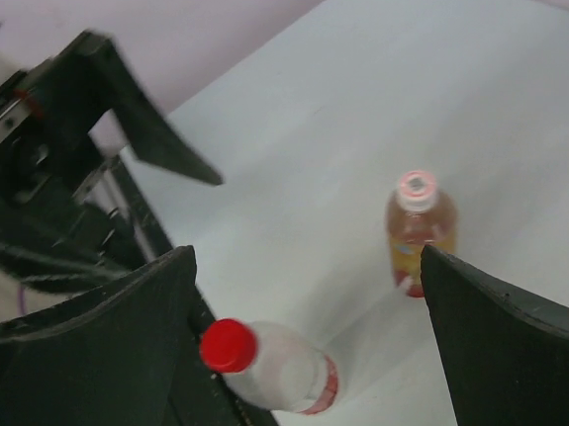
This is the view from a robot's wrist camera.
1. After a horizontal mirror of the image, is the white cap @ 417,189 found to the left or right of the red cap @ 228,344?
Left.
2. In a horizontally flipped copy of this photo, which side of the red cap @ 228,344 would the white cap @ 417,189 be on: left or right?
Left.
